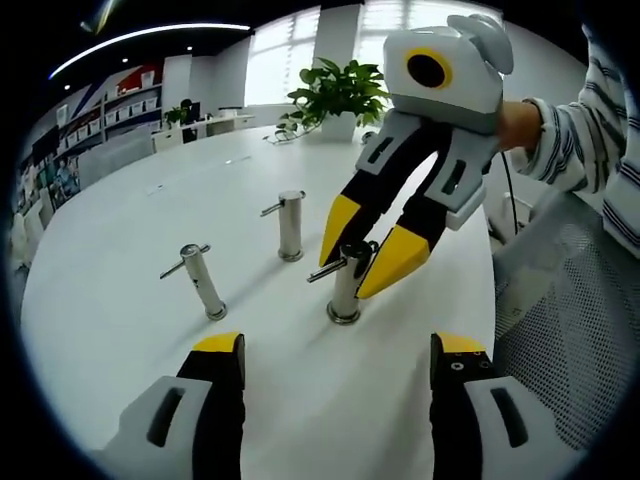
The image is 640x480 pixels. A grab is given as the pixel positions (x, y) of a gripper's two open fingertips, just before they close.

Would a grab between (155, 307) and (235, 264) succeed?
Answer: Yes

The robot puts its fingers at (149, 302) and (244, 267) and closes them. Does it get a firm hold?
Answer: Yes

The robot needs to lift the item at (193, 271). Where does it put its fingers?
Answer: [[186, 320], [206, 261]]

